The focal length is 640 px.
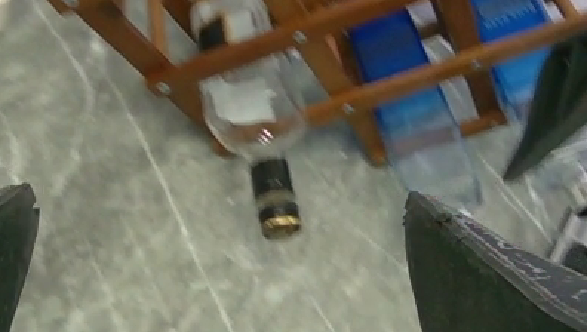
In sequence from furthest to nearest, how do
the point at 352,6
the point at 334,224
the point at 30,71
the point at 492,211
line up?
the point at 492,211, the point at 334,224, the point at 30,71, the point at 352,6

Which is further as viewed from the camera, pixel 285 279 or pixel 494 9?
pixel 494 9

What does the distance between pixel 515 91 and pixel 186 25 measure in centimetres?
28.4

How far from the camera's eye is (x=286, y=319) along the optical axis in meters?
0.494

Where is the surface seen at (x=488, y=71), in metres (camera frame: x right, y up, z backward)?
(0.162, 0.079, -0.545)

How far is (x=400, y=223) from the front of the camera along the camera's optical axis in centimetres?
59.6

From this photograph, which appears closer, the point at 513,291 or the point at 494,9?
the point at 513,291

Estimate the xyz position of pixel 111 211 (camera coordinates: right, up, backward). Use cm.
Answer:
(-13.7, -3.4, -47.7)

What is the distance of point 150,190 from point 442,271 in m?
0.403

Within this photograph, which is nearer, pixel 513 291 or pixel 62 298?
pixel 513 291

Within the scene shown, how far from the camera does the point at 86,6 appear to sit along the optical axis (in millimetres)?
378

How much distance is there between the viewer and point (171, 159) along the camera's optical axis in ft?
1.723

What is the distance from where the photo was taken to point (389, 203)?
60.2cm

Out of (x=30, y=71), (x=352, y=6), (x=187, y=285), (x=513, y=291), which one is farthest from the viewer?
(x=30, y=71)

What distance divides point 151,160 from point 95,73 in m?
0.097

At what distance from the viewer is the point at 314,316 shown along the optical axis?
0.506m

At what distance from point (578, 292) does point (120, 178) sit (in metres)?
0.440

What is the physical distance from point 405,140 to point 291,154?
0.335ft

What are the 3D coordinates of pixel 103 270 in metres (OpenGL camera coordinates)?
(-0.136, -0.074, -0.450)

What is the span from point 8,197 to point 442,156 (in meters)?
0.434

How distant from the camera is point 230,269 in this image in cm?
49.5

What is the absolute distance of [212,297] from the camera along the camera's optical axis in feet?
1.563

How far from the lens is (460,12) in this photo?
1.515ft
